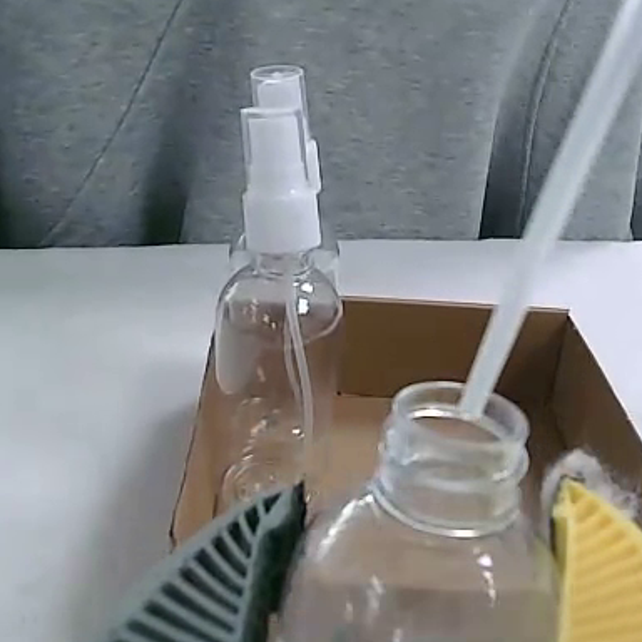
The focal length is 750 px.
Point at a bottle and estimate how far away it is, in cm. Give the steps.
Location: (417, 626)
Edges: (296, 563), (552, 563)
Size in the image = 552 - 296 = 256 px
Actual size ≈ 3.7 cm
Depth = focal length × actual size / size in the image = 750 × 3.7 / 256 = 10.8 cm
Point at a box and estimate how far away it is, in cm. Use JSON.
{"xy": [403, 343], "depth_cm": 36.2}
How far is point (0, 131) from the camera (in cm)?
44.8
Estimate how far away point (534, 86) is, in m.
0.49
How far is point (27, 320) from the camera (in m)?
0.39
